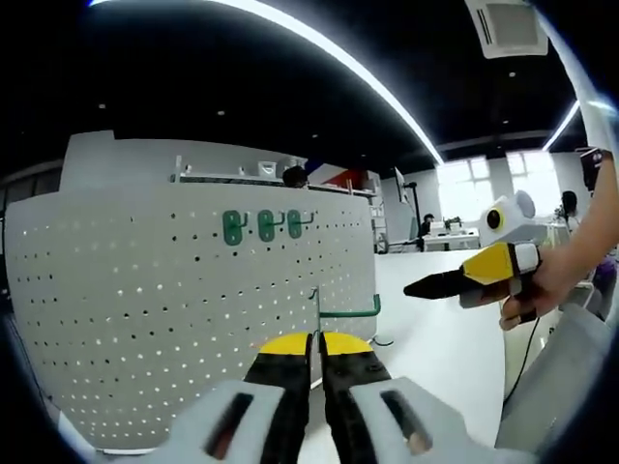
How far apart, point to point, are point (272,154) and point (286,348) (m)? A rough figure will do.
3.7 m
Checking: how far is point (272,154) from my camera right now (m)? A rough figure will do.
Point (272,154) sits about 3.4 m away.
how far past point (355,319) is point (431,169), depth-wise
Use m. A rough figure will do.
I'd say 4.4 m.
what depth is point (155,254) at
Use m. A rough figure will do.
I'd estimate 0.2 m.
